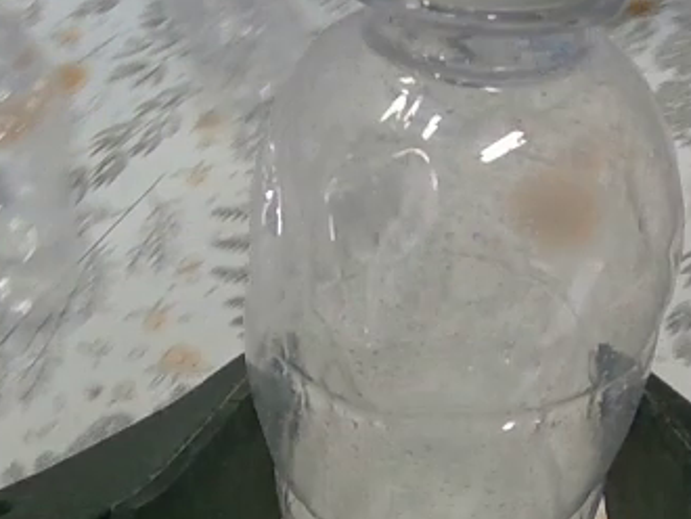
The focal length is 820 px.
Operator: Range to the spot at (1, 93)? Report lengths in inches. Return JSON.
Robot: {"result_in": 20.0}
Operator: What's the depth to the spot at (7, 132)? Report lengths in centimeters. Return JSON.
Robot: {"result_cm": 48.6}
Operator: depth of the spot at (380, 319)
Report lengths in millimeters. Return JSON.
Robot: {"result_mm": 92}
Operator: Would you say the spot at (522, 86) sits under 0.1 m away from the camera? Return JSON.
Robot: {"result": true}
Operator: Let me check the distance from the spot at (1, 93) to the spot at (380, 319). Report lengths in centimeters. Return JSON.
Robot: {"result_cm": 47.3}
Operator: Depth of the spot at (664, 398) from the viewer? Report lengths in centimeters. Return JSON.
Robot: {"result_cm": 11.0}
